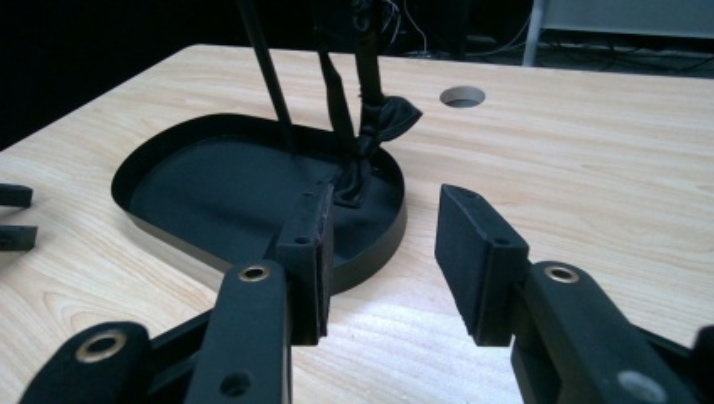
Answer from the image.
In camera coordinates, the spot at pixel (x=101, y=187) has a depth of 39 cm.
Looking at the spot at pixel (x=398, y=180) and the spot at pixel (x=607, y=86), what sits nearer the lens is the spot at pixel (x=398, y=180).
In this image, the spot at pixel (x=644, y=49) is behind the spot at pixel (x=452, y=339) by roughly 138 cm.
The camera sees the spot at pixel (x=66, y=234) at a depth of 35 cm.
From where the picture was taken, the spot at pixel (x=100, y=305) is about 28 cm away.
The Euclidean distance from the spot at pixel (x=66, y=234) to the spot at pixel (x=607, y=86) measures 56 cm.
